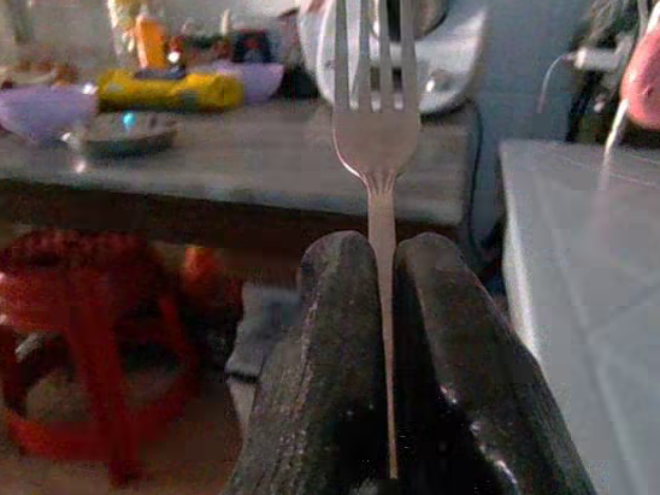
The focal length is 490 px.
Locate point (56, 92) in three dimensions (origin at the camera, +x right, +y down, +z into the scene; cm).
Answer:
(-42.4, -24.1, 75.8)

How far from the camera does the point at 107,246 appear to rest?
0.959 metres

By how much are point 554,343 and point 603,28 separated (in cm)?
74.8

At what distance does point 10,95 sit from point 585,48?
0.889 m

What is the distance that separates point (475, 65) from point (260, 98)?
1.412ft

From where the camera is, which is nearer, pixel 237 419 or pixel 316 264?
pixel 316 264

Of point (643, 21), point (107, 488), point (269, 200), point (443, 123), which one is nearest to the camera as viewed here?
point (269, 200)

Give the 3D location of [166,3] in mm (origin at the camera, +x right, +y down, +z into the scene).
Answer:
(-394, -592, 1177)

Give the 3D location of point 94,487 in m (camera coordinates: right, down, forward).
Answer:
(-0.478, 0.486, 1.002)

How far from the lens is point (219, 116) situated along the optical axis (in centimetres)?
86.6

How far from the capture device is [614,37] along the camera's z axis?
790 millimetres

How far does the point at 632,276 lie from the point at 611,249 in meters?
0.045

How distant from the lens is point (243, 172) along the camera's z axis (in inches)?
22.16

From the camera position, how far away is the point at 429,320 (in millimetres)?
67

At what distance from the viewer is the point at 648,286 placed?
326 mm

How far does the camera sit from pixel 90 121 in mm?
710

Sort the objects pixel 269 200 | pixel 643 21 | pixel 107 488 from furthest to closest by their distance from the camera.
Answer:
pixel 107 488, pixel 643 21, pixel 269 200

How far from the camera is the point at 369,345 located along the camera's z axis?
6.4cm

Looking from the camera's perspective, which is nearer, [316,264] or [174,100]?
[316,264]

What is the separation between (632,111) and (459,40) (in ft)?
0.993

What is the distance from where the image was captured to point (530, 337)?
0.901 ft

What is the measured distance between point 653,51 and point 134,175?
65.8 cm

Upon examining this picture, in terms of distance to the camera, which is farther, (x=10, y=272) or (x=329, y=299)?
(x=10, y=272)
